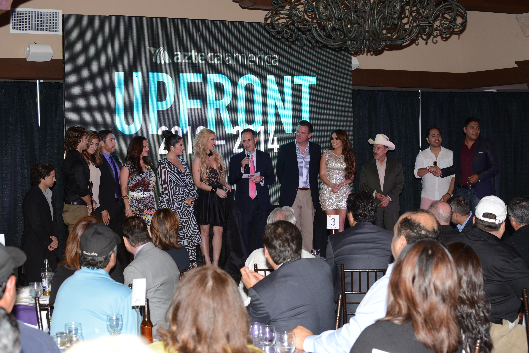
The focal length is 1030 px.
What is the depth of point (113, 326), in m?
5.132
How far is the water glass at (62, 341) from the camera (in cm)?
480.0
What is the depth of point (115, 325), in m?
5.132
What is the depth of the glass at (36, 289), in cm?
630.2
